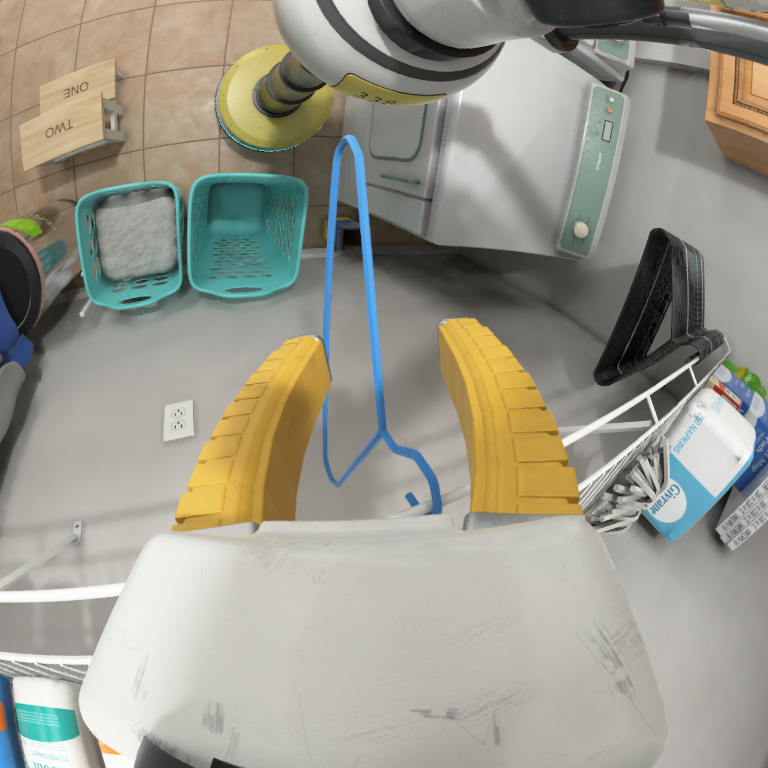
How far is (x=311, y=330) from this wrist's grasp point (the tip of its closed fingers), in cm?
85.0

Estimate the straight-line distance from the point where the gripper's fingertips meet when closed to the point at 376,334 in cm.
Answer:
7.6

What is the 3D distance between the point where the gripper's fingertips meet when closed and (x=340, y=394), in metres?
0.605

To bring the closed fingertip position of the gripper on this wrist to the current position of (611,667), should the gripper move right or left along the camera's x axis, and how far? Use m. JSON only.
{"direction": "right", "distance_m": 0.027}

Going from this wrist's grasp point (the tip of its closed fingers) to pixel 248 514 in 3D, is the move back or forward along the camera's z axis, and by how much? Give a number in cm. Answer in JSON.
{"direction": "back", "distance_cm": 9.7}

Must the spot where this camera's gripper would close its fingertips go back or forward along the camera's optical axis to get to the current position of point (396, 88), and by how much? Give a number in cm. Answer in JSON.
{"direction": "forward", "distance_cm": 14.3}

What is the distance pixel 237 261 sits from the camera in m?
1.176

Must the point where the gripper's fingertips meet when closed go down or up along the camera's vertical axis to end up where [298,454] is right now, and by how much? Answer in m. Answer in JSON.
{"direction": "down", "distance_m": 0.040}

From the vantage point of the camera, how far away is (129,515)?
1.445 feet

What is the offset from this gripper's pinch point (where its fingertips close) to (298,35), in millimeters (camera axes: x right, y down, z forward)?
(-98, -387, 68)

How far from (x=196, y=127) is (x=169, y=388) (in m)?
1.181

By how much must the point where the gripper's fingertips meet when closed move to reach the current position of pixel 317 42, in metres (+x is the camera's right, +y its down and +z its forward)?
(-0.074, -0.371, 0.073)

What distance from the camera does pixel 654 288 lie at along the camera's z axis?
2.199 feet

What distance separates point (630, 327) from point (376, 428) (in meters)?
0.694

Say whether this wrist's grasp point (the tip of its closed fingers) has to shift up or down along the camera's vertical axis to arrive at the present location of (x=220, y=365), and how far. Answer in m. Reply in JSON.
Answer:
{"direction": "up", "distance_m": 0.033}

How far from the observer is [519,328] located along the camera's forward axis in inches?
45.72

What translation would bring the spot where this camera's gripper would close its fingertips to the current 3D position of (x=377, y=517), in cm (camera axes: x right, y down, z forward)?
(-1.0, 23.2, 35.9)

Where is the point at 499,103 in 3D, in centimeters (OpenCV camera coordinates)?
(31.2, -75.7, 66.3)

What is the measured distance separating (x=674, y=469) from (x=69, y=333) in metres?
1.725

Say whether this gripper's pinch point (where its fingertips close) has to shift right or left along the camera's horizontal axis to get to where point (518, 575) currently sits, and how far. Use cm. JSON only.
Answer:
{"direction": "right", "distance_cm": 1.9}
